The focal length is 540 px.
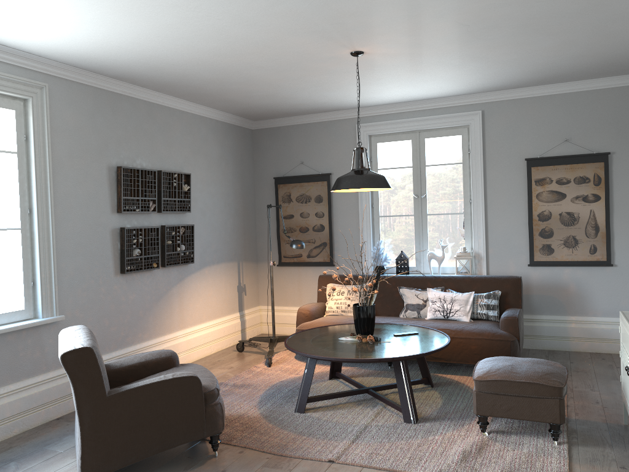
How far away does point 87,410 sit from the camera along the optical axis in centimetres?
299

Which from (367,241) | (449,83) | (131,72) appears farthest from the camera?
(367,241)

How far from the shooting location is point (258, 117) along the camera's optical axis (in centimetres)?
671

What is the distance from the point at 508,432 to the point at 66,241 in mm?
3558

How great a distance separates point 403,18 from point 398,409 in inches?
106

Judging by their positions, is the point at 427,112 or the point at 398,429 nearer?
the point at 398,429

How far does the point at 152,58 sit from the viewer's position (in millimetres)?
4224

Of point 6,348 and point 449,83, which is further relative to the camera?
point 449,83

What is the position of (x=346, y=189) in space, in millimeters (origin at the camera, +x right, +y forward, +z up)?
(262, 4506, 354)

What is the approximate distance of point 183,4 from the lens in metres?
3.21

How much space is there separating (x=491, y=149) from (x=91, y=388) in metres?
4.62

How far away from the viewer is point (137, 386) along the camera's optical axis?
3115mm

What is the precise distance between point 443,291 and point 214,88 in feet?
9.94

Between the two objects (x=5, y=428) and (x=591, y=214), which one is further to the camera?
(x=591, y=214)

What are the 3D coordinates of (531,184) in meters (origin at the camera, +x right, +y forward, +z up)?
(2.27, 5.70, 0.50)

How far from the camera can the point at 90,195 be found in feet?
15.0

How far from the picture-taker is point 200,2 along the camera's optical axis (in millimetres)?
3195

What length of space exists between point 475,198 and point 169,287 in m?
3.39

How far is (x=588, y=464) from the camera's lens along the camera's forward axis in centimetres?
308

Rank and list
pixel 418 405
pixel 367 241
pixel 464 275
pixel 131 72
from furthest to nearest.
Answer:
pixel 367 241, pixel 464 275, pixel 131 72, pixel 418 405

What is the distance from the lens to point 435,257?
5.99 m

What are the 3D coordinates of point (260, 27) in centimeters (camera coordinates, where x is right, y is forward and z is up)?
(-36, 363, 137)

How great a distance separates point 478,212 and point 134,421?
421 centimetres
